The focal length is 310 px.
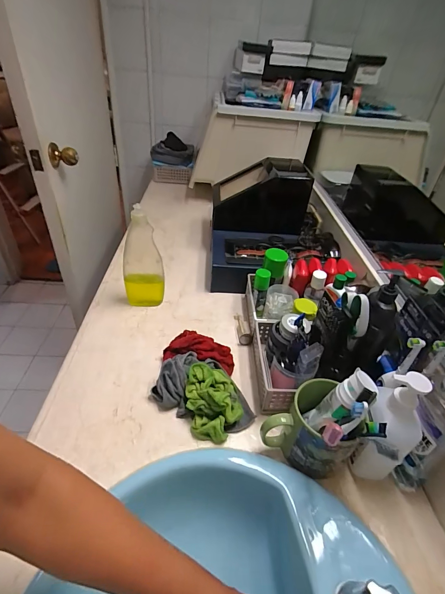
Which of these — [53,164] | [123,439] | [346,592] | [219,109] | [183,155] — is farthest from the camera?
[183,155]

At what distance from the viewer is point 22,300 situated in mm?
2084

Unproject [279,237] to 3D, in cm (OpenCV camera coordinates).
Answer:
(16.6, -17.3, 92.1)

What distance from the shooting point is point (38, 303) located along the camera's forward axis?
2.046m

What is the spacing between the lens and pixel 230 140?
1.201 m

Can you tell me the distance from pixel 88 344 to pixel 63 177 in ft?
2.160

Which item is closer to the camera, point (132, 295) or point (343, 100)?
point (132, 295)

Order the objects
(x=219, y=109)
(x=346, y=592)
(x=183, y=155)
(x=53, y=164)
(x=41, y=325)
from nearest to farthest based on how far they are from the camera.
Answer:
(x=346, y=592) < (x=53, y=164) < (x=219, y=109) < (x=183, y=155) < (x=41, y=325)

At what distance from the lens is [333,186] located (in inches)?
43.05

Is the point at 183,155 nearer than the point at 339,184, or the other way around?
the point at 339,184

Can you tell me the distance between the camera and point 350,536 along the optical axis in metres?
0.411

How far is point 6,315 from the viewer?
1.886m

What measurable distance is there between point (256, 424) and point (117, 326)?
0.365 m

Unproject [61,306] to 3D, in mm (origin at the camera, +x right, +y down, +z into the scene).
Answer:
(-1034, 61, 2023)

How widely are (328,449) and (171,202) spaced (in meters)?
1.075

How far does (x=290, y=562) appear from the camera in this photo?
1.364 feet

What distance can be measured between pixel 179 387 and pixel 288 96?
1.084 meters

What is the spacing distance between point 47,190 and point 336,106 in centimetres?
101.5

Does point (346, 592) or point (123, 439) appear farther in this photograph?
point (123, 439)

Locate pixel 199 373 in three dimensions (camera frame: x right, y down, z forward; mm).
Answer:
(-40, 130, 533)

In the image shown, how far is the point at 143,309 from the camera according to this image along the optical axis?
0.748 m

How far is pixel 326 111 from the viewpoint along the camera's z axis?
1114mm

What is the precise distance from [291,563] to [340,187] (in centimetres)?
104.0
